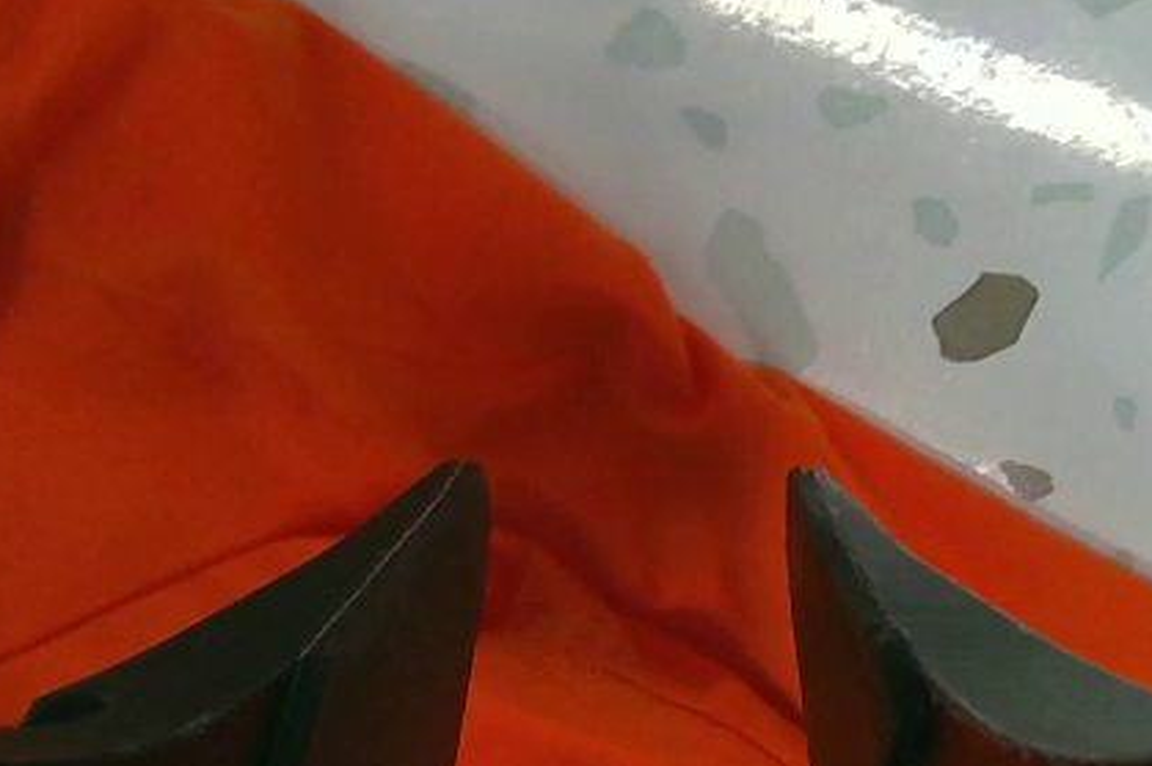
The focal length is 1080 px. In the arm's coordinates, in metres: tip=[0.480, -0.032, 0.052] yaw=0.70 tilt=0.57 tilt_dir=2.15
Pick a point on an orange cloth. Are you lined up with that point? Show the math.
Orange cloth: at (163, 285)
Going straight down, the gripper lands at: (627, 413)
Gap right in the image: about -0.067 m
Gap up in the image: about 0.024 m
Image right, in the arm's axes = (cos(yaw), sin(yaw)) = (cos(0.70), sin(0.70)) = (0.765, 0.644)
Image up, in the arm's axes = (-sin(yaw), cos(yaw)) = (-0.644, 0.765)
Move = gap right * image right + gap up * image up = -0.067 * (0.765, 0.644) + 0.024 * (-0.644, 0.765) = (-0.067, -0.025) m
New position = tip + move = (0.480, -0.032) + (-0.067, -0.025) = (0.413, -0.057) m
Distance to move = sqrt((-0.067)^2 + (-0.025)^2) = 0.072 m
Lined up (within 0.02 m)? 0.072 >= 0.02, so no
